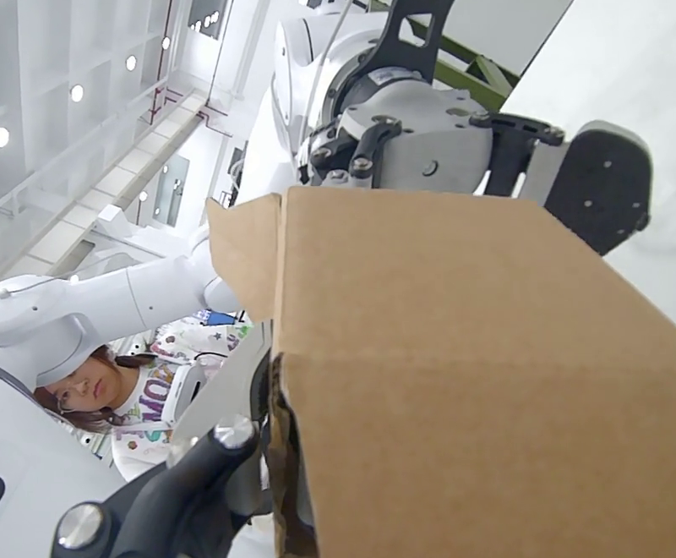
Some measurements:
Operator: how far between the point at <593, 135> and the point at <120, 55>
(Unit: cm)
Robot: 708.2 centimeters.
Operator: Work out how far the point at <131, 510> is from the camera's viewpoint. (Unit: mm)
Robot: 63 millimeters.
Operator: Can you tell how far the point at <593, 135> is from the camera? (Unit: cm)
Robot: 17.4 centimeters.
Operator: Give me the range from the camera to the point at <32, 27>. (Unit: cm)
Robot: 408.4 centimeters.
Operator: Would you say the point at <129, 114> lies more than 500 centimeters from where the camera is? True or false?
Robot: True.
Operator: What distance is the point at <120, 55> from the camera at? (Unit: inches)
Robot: 221.0 inches.
